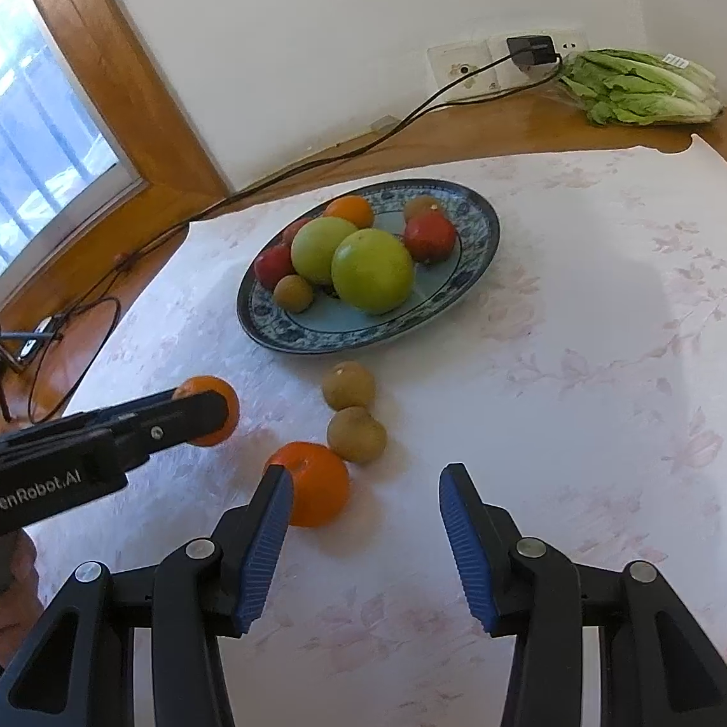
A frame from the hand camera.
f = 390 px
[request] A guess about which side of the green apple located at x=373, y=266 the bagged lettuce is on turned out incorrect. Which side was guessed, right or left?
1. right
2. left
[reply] 2.
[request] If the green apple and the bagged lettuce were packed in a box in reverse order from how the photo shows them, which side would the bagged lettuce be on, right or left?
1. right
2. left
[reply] 2.
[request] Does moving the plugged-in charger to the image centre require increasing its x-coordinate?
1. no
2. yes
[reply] 1.
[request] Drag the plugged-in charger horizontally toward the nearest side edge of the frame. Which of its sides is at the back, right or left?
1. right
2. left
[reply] 2.
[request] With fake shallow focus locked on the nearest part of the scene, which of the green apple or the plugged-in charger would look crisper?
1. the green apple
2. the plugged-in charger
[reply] 1.
